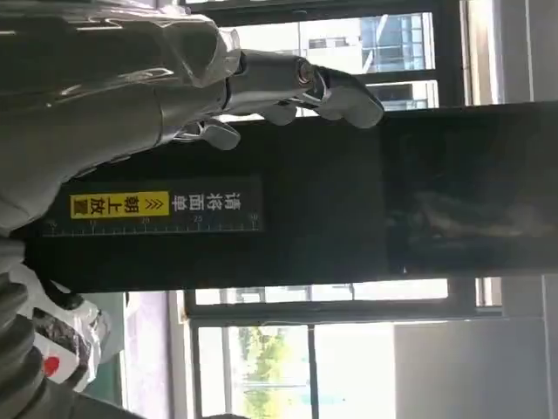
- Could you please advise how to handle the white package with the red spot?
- Grip it gently but securely so that its wrapping does not tear.
- Say the depth of the yellow label at (119,204). Answer in centimetres. Round it. Return JSON.
- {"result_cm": 34}
- Report the depth value at the point at (532,126). Answer in centimetres. Round it. Return JSON.
- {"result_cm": 31}
- How far away does the point at (79,268) sit from the point where this was shot? Answer in centimetres. Round it. Return JSON.
- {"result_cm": 35}
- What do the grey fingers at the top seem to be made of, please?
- They seem to be made of smooth metal or hard plastic.
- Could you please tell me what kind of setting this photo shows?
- Indoors, near large windows
